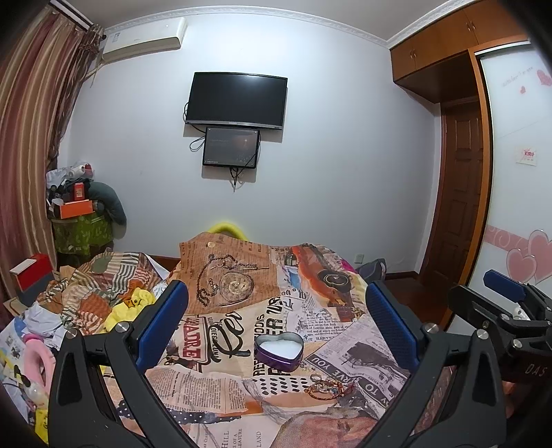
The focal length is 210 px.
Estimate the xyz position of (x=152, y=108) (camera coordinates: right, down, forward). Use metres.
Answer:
(-1.006, -0.921, 1.324)

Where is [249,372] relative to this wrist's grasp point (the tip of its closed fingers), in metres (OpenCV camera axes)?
(-0.052, 0.251, 0.196)

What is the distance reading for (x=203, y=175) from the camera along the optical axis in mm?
1525

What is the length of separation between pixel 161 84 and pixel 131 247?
1.423 metres

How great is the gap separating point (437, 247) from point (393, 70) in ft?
6.160

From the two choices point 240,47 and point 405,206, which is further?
point 405,206

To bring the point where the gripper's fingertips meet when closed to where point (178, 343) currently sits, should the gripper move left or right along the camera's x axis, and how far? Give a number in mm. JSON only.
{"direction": "left", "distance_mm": 212}

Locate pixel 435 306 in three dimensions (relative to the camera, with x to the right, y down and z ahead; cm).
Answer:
(149.9, 80.1, 145.9)

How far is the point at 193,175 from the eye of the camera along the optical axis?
1.515 metres

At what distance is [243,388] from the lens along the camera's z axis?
270 millimetres

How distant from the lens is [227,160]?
1456mm

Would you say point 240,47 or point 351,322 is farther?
point 240,47

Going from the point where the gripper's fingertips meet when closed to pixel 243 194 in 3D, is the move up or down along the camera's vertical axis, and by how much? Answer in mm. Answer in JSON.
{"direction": "up", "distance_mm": 246}

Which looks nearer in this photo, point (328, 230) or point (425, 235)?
point (328, 230)

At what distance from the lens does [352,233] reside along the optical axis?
1.828 m

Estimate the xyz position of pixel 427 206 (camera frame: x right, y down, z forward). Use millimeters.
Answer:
(1664, -167, 1907)

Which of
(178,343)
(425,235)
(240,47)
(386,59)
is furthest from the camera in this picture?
(425,235)

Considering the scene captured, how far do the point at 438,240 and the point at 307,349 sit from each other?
6.894 feet

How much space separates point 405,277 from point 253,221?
1811mm

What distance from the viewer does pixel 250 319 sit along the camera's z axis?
1.673 feet

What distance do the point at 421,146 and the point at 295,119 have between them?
138.3 cm

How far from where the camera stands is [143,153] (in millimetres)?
1399

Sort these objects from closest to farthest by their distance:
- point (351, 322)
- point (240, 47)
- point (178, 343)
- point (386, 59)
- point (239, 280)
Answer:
point (178, 343) < point (351, 322) < point (239, 280) < point (240, 47) < point (386, 59)

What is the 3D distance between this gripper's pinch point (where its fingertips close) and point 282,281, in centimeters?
65.7

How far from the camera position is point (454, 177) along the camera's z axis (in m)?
1.529

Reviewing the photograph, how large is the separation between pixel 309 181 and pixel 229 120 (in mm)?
779

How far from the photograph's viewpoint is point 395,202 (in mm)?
1824
